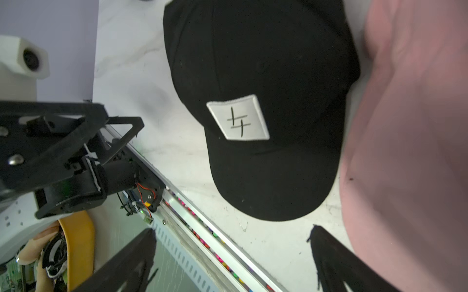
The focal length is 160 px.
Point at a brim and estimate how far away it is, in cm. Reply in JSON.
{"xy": [277, 185], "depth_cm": 19.8}
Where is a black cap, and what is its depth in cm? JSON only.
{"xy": [254, 45], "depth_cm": 13.1}
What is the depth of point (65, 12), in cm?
39.7
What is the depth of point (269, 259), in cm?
21.9
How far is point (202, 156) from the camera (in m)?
0.267
